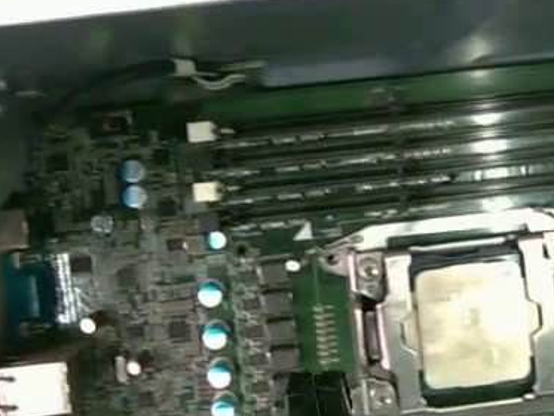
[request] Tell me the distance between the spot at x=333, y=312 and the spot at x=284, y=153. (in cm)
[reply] About 6.2 cm apart.
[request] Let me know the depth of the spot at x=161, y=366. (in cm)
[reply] Roughly 22.2 cm from the viewpoint.
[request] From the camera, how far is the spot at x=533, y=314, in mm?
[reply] That's 217 mm.
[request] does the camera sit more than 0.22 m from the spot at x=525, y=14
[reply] Nope
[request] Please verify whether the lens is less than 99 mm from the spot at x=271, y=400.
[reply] Nope
